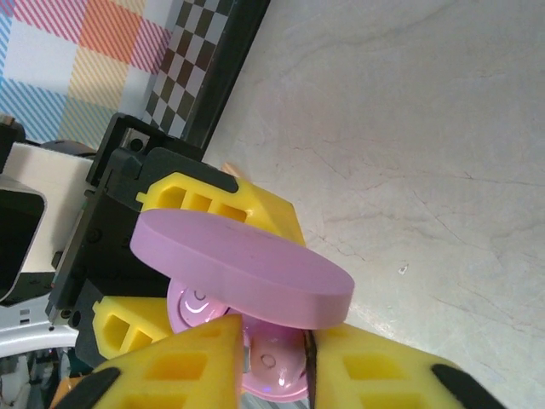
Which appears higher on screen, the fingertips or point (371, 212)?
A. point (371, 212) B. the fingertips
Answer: A. point (371, 212)
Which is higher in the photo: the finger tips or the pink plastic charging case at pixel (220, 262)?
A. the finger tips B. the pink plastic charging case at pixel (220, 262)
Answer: B. the pink plastic charging case at pixel (220, 262)
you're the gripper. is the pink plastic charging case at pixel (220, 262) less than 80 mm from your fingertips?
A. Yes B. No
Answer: A. Yes
